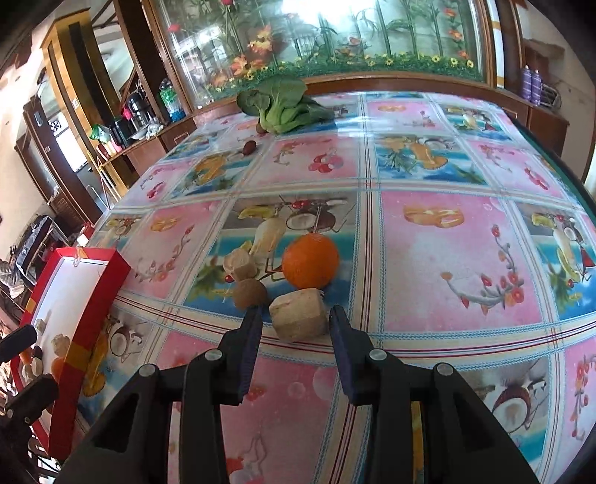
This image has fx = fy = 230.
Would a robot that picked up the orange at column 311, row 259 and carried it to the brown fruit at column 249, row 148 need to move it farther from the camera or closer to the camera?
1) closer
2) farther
2
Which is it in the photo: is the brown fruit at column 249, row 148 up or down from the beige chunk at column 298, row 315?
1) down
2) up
2
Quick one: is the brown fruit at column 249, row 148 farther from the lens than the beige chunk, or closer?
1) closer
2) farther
2
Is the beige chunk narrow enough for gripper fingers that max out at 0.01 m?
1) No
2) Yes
1
